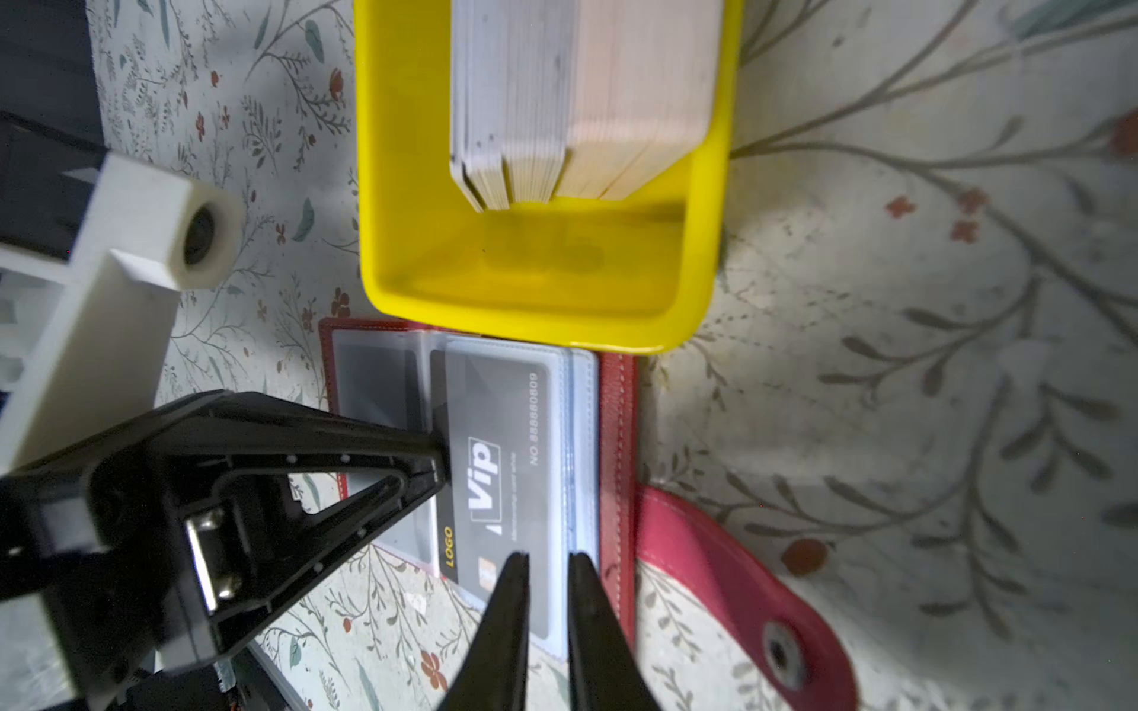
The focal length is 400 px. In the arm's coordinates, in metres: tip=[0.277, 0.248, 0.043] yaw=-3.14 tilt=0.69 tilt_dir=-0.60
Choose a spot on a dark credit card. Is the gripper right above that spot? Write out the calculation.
Dark credit card: pixel (493, 467)
Spot straight below the gripper: (608, 525)
Offset right in the picture ≈ -0.042 m
Offset up in the picture ≈ 0.009 m
Picture right, in the arm's axes = (cos(yaw), sin(yaw)) = (cos(-3.14), sin(-3.14)) = (-1.000, -0.002)
Picture up, in the arm's axes = (-sin(yaw), cos(yaw)) = (0.002, -1.000)
Move = offset right × picture right + offset up × picture up = -0.042 × (-1.000, -0.002) + 0.009 × (0.002, -1.000) = (0.042, -0.009) m
Goal = tip + move = (0.277, 0.248) + (0.042, -0.009) = (0.319, 0.239) m
Distance to move = √(0.042² + (-0.009)²) = 0.043 m
Lined up (within 0.02 m)? 0.043 ≥ 0.02, so no
